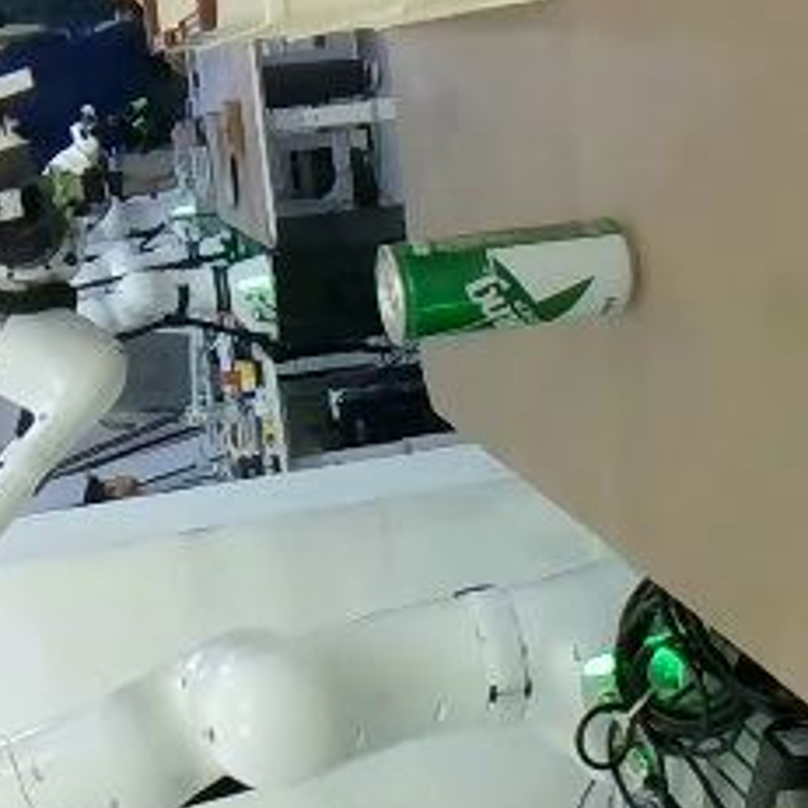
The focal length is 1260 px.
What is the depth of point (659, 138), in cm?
59.9
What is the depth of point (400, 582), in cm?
196.0
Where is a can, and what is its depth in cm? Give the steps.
Position in the image: (533, 278)
Opposite edges: (378, 296), (631, 264)
Apparent size = sqrt((631 - 378)**2 + (296 - 264)**2) = 255 px
True size ~ 13.7 cm
Distance from the camera = focal length * true size / apparent size = 1260 * 13.7 / 255 = 67.7 cm
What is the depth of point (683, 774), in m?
1.006
